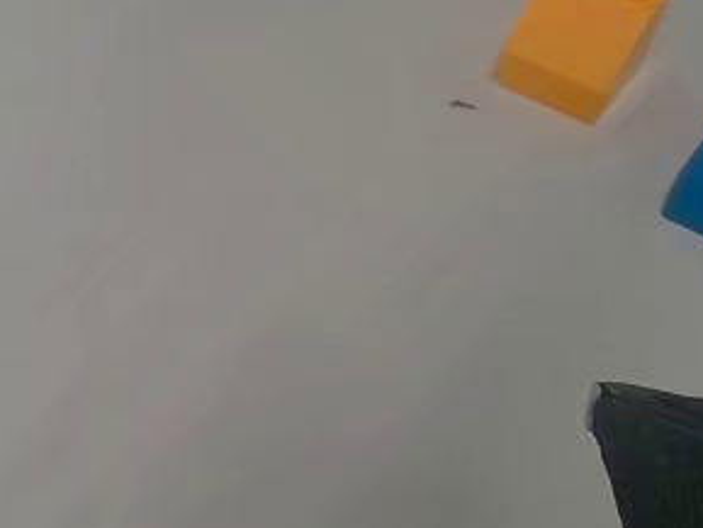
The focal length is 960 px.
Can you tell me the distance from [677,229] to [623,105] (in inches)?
1.70

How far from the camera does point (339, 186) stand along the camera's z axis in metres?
0.252

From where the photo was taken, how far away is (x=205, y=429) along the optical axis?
0.205 meters

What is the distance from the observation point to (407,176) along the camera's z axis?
0.842 ft

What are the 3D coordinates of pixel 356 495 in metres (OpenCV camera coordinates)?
(0.001, 0.046, 0.189)

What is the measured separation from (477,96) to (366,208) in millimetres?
52

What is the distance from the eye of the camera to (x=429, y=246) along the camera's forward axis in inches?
9.57

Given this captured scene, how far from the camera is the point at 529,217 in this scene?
252 mm

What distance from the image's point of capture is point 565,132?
0.272 meters

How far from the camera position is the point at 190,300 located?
0.227 metres

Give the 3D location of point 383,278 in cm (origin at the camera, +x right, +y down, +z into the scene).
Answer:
(0.7, 0.4, 23.5)

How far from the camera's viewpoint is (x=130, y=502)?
0.633ft

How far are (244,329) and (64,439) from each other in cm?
4.9

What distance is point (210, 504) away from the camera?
0.193 meters

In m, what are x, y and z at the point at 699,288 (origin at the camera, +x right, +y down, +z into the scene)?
(0.081, 0.006, 0.244)

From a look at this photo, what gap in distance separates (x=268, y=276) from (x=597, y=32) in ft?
0.349
